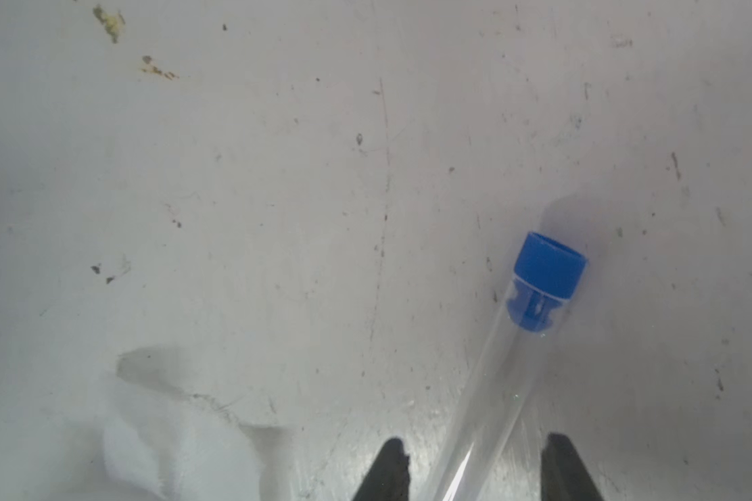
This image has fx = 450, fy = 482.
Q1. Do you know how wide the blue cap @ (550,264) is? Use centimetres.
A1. 1.6

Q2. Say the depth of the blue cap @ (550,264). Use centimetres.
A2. 11.2

